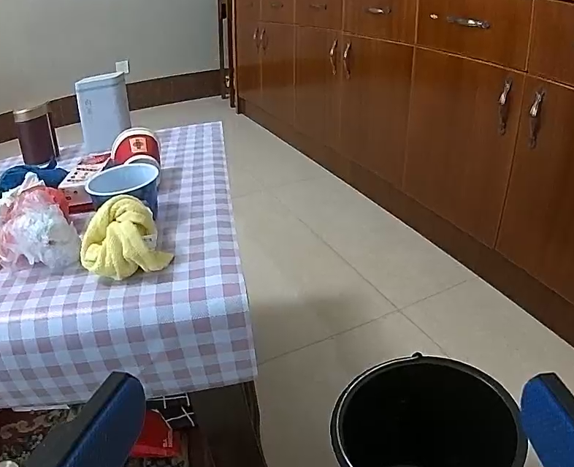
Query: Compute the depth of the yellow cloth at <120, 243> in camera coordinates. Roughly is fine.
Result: 0.37 m
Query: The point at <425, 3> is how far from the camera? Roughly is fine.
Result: 1.01 m
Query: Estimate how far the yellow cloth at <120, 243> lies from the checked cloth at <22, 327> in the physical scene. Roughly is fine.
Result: 0.12 m
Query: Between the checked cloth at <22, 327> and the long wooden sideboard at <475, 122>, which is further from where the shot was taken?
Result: the long wooden sideboard
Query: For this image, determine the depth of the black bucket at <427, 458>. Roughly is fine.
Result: 0.63 m
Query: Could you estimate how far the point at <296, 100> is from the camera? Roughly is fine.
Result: 1.83 m
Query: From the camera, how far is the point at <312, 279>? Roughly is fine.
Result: 1.13 m
